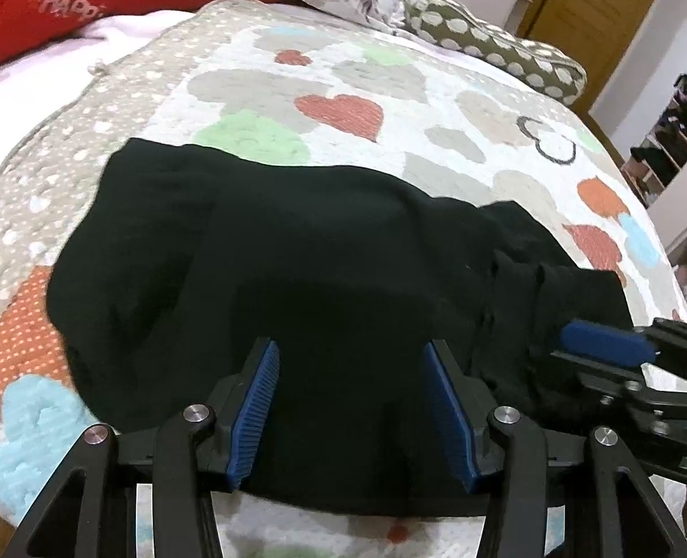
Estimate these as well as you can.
### Say which is more distant from the camera: the black pants at column 297, row 279 or pixel column 381, row 87.
Pixel column 381, row 87.

### Quick sanity check: pixel column 369, row 96 more than 600 mm out from the camera? Yes or no?
No.

### Identify the one closer to the camera: pixel column 164, row 240 or pixel column 513, row 136.
Pixel column 164, row 240.

